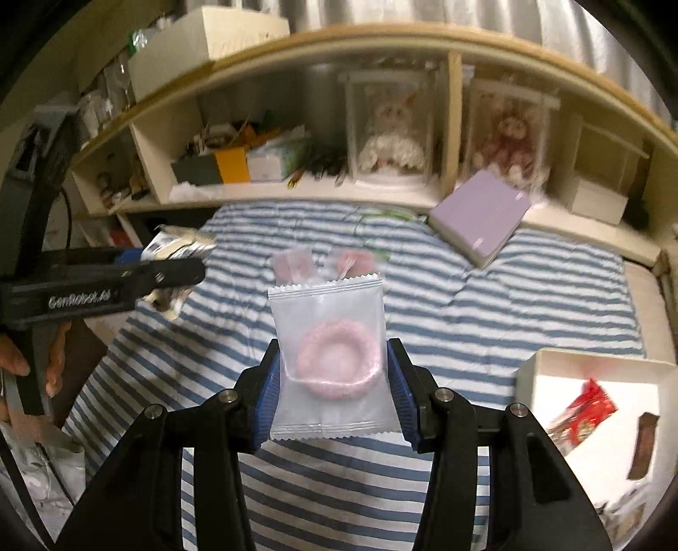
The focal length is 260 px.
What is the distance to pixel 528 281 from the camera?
0.835 feet

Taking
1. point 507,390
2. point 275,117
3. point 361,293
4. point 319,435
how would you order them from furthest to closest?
point 275,117
point 507,390
point 361,293
point 319,435

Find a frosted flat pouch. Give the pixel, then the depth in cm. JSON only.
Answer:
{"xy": [333, 356], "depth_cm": 10.4}

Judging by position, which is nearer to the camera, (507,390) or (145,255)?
(145,255)

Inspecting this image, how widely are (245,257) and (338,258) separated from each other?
0.13 meters

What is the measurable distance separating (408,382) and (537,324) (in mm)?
239

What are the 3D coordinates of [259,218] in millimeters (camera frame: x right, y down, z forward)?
(-116, -94, 389)

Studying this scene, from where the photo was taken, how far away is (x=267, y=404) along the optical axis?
7.9cm

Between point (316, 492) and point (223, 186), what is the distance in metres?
0.58

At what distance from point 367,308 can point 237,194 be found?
45.4 centimetres

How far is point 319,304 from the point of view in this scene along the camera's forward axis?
0.382ft

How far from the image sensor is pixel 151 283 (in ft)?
0.40

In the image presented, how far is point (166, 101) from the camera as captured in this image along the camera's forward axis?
331 millimetres

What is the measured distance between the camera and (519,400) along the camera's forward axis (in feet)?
0.55

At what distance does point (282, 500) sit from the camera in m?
0.15

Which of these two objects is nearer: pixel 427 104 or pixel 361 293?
pixel 361 293

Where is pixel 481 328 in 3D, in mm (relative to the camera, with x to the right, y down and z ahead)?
(148, 50, 229)

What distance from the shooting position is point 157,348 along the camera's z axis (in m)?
0.25
